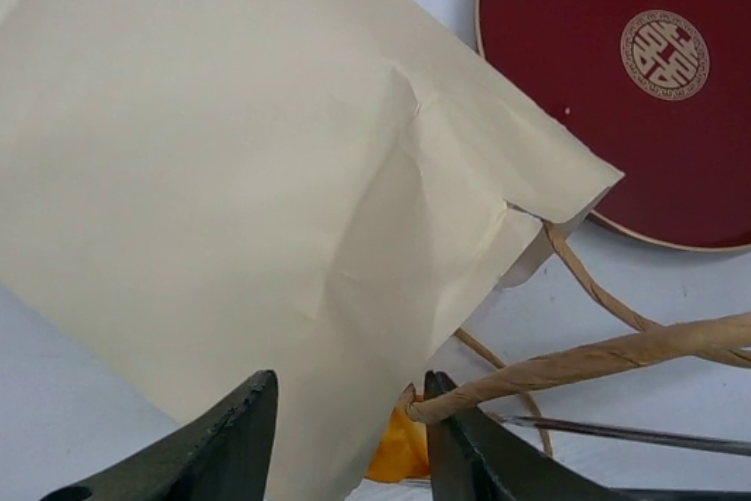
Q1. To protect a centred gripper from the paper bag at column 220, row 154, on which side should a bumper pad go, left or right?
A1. left

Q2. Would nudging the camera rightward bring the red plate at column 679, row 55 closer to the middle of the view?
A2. yes

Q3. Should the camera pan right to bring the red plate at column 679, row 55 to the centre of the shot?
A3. yes

